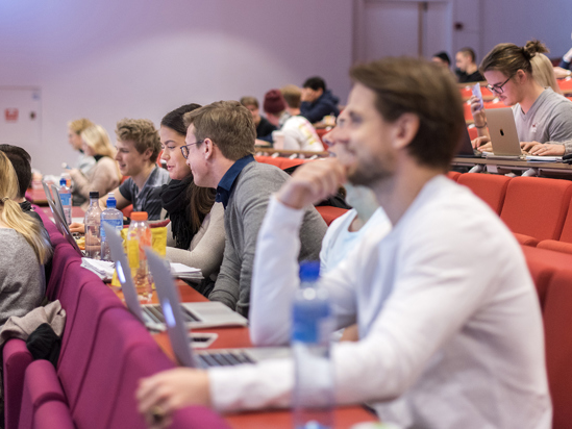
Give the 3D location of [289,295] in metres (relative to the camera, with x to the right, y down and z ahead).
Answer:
(0.01, 0.16, 1.27)

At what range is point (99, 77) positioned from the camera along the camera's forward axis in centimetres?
1004

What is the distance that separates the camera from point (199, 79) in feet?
34.5

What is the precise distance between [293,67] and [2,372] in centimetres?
934

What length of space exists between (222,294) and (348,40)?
966 cm

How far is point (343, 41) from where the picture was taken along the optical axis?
11179mm

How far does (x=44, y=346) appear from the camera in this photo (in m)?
2.11

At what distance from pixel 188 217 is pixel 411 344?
1964mm

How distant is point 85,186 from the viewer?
559cm

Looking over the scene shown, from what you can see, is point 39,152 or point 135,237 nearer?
point 135,237

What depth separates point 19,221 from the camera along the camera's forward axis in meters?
2.43

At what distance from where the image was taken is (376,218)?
158 cm

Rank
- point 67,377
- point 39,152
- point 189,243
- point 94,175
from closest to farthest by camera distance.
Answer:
point 67,377
point 189,243
point 94,175
point 39,152

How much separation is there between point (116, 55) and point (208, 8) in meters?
1.69

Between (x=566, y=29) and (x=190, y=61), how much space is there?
616 centimetres

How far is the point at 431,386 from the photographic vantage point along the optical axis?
3.56 ft

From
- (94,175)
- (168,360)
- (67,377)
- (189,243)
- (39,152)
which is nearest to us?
(168,360)

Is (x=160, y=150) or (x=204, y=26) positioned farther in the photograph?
(x=204, y=26)

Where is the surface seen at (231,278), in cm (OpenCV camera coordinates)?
(-20, 23, 230)

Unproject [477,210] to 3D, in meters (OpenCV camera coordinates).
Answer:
(0.32, -0.01, 1.07)

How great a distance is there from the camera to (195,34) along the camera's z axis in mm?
10412

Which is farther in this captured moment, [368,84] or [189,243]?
[189,243]

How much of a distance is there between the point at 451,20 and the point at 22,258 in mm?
10849
